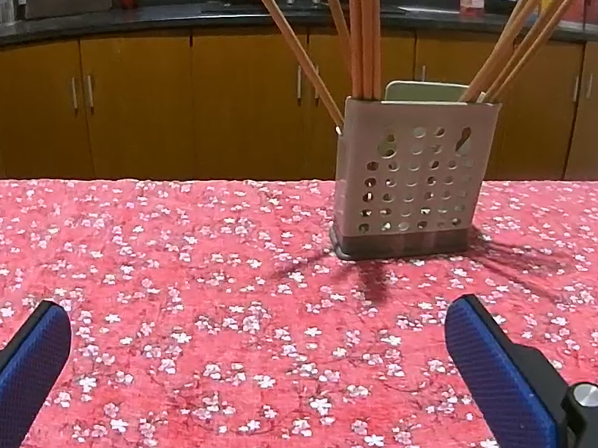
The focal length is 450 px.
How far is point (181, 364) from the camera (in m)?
0.270
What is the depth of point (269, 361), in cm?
27.6
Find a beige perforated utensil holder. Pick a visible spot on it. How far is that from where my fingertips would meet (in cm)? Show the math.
Where the fingertips would meet: at (257, 290), depth ≈ 13.1 cm
Beige perforated utensil holder: at (412, 154), depth ≈ 34.5 cm
Forward = object depth - fingertip depth = 34.5 - 13.1 = 21.4 cm
Right of the fingertips ≈ 12.3 cm
Down from the fingertips ≈ -4.9 cm
Distance = √(forward² + right² + down²) = √(21.4² + 12.3² + (-4.9)²) = 25.2 cm
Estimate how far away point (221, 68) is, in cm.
144.1
